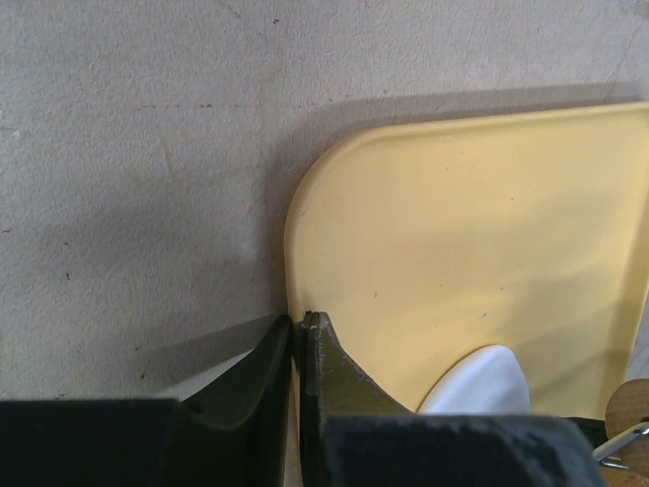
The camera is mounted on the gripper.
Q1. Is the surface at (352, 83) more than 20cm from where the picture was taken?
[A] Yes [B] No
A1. B

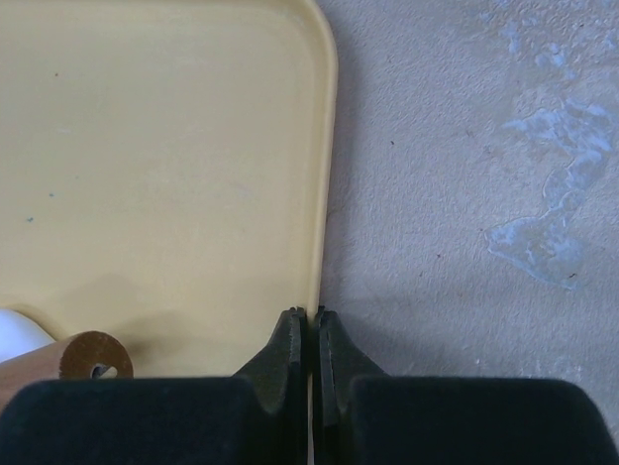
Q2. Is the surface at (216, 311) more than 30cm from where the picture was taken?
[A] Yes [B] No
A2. B

